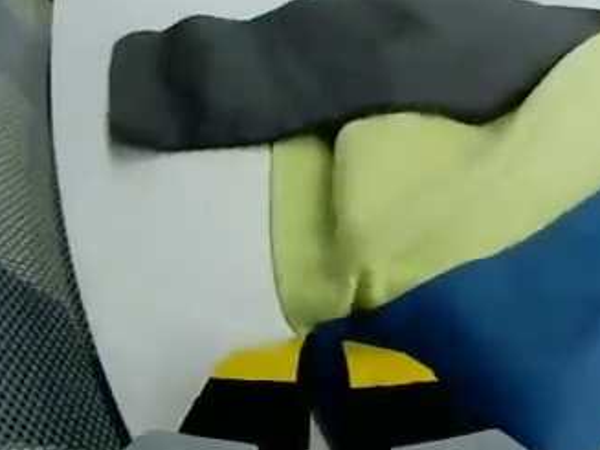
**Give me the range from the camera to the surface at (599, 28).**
Approximately 245 mm.

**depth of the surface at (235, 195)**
Approximately 154 mm.

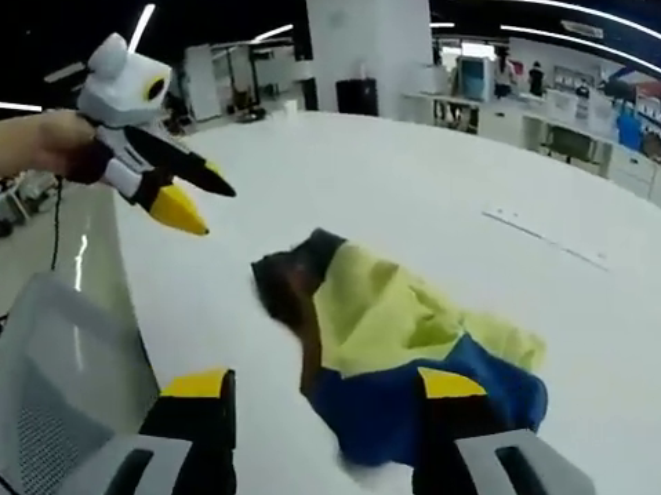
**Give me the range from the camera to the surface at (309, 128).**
Approximately 1179 mm.

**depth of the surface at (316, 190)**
Approximately 631 mm.

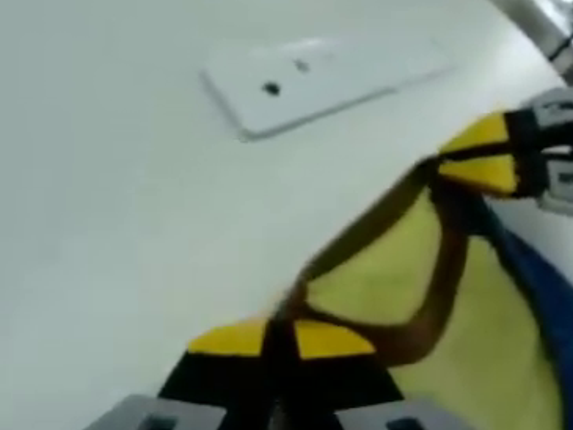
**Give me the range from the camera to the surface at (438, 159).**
Approximately 188 mm.

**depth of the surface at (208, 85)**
Approximately 174 mm.

